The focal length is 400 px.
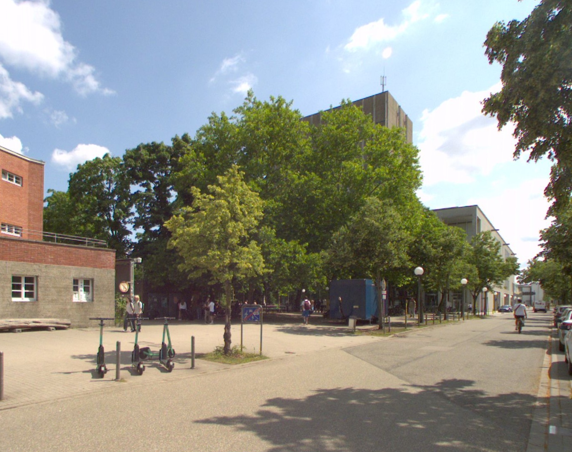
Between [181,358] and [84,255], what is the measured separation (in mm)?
11323

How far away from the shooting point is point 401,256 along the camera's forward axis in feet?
84.6

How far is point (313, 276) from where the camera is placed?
1064 inches

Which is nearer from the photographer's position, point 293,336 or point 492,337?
point 293,336

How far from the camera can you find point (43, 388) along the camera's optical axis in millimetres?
6409

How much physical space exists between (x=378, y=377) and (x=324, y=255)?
55.2 feet

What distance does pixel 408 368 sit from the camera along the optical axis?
10.1 meters

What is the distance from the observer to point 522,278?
52762 millimetres

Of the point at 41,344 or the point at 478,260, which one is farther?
the point at 478,260

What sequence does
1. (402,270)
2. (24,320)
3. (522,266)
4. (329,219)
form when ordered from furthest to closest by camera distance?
(522,266) → (329,219) → (402,270) → (24,320)

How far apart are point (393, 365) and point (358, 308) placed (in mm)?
16131

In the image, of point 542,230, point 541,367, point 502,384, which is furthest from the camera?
point 542,230

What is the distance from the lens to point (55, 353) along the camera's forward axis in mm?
10458

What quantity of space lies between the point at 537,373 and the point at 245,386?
6.94m

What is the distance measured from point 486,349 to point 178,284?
71.6 feet

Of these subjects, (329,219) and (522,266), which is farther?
(522,266)

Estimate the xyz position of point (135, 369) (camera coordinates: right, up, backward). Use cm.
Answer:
(-357, -331, -866)

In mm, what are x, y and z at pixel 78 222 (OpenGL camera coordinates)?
(-17774, 386, -32542)

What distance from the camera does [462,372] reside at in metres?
9.77

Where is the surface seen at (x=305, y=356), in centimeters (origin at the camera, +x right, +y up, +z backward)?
(59, -407, -1244)

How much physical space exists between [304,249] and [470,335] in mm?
13399

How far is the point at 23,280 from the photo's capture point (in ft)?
54.2

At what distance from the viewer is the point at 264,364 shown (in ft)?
34.8
